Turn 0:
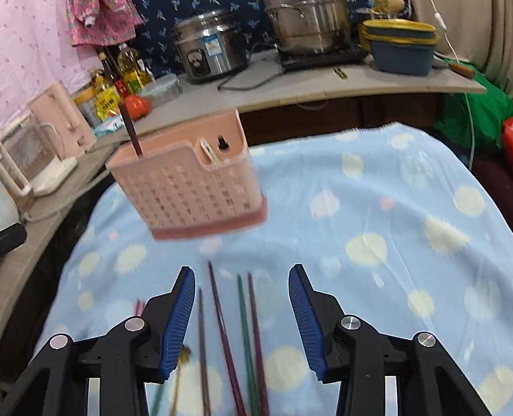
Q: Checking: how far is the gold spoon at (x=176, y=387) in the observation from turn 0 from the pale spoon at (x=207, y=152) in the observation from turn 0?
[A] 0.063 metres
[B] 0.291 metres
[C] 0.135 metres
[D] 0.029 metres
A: B
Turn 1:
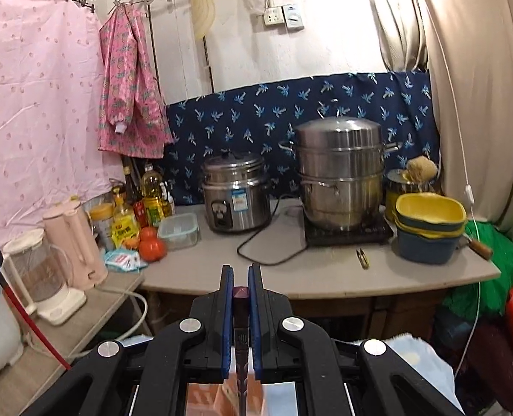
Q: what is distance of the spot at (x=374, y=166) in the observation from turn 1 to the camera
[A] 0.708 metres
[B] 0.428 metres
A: A
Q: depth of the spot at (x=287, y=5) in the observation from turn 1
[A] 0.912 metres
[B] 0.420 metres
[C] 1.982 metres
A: A
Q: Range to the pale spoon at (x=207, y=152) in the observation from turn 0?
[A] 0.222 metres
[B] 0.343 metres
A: B
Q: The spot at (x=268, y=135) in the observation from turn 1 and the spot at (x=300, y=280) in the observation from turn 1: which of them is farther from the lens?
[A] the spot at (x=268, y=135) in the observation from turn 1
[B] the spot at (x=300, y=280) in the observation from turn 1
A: A
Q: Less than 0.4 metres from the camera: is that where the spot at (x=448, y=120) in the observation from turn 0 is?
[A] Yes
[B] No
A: B
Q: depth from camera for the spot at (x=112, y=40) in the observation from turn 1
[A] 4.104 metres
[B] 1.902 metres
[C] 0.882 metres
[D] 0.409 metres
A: C
